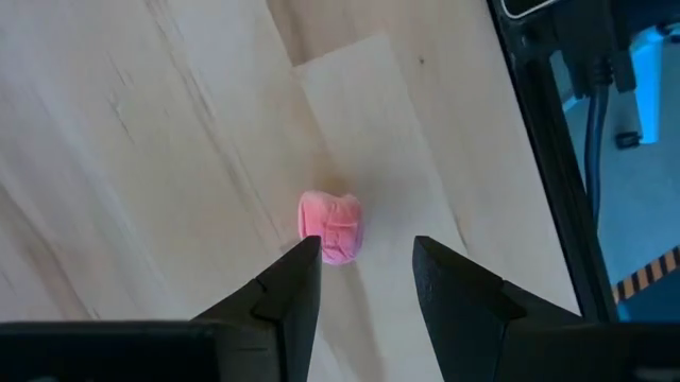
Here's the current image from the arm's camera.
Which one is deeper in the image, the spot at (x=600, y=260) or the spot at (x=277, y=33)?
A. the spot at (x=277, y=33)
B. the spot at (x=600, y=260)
B
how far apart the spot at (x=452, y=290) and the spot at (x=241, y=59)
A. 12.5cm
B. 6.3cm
A
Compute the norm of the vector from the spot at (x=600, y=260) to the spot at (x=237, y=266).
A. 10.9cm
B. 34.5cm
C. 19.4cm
C
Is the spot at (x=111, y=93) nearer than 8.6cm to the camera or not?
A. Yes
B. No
B
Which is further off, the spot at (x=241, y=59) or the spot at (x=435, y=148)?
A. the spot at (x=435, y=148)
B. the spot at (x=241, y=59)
A
